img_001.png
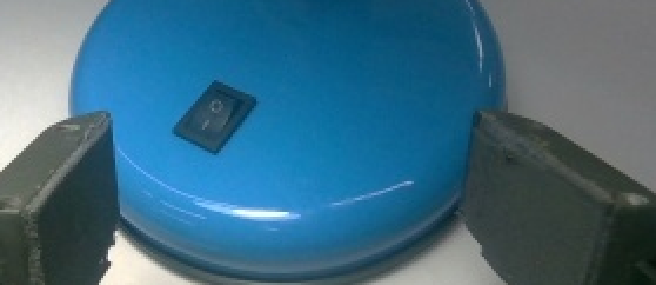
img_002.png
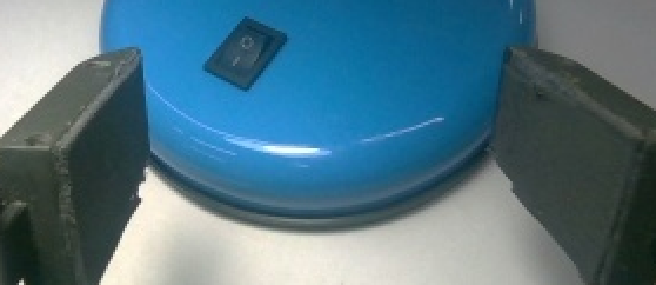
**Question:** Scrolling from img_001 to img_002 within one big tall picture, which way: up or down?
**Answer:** Down.

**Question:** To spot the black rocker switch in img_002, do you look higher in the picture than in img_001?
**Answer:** Yes.

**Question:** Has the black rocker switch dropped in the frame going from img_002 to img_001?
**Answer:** Yes.

